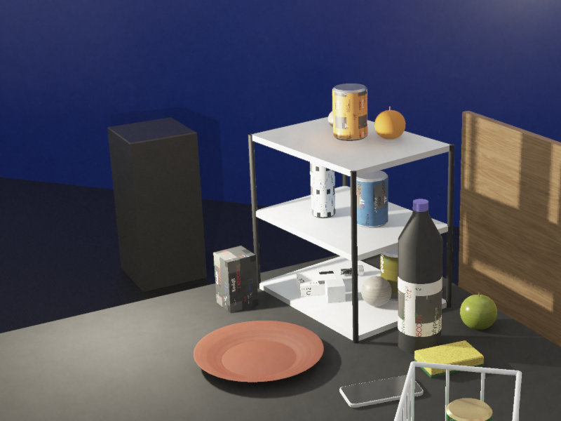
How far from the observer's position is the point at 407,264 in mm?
2010

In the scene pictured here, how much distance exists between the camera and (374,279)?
223.1 centimetres

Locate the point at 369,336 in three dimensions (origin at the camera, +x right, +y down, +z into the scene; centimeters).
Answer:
(18.7, 26.3, 214.7)

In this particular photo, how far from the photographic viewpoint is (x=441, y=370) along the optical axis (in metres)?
1.975

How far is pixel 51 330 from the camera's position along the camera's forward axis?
2.234 meters

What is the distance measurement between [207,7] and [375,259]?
8.255ft

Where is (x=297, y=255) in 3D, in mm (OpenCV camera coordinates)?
(73, 190, 4376)

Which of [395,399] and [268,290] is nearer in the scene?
[395,399]

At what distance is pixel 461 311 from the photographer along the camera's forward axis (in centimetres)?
215.2

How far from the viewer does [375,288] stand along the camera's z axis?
221.8cm

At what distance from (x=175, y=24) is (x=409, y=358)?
3.115 metres

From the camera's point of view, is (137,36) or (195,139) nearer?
(195,139)

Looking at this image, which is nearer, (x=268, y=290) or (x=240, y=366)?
(x=240, y=366)

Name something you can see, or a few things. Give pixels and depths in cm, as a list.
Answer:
- block (335, 290): 227.0 cm
- sponge (449, 356): 200.1 cm

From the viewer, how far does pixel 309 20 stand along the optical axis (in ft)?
14.992

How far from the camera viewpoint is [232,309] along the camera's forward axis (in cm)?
227.9

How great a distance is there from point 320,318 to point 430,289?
299 millimetres

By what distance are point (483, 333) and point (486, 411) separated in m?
0.506
